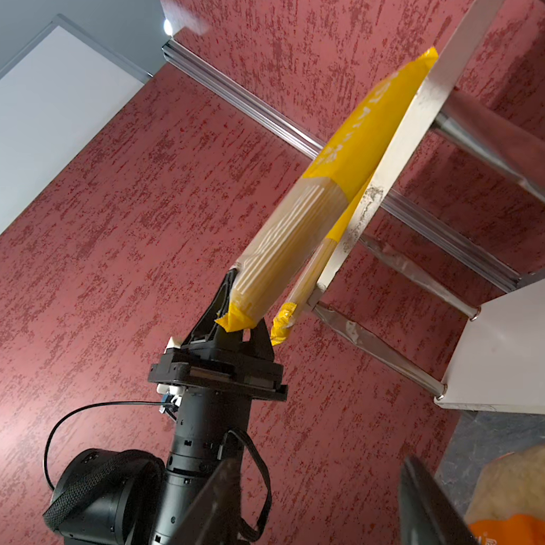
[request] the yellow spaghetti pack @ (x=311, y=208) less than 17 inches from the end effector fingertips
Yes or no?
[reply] yes
